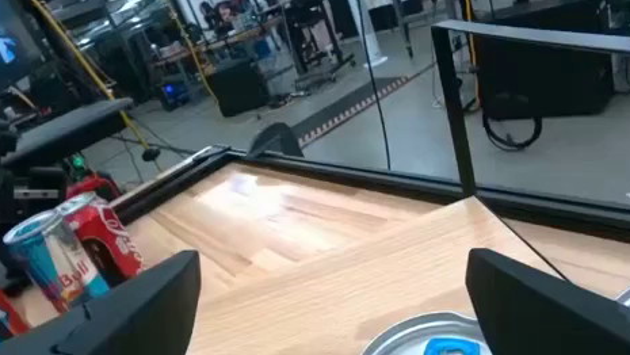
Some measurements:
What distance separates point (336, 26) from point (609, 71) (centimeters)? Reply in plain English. The segment joining point (336, 26) and point (609, 71) has a length of 295.9 cm.
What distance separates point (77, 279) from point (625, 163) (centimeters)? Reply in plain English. The segment joining point (77, 279) and point (625, 163) has a length of 207.0 cm.
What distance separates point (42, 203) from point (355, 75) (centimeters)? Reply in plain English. The segment joining point (42, 203) and point (355, 75) has a length of 427.9 cm.
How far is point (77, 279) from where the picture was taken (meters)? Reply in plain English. The camera is separated from point (77, 279) by 0.399 m.
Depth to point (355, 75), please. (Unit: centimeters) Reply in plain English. From the lens, point (355, 75) is about 458.6 cm away.
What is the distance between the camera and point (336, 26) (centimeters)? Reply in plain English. The distance between the lens and point (336, 26) is 469.6 cm.
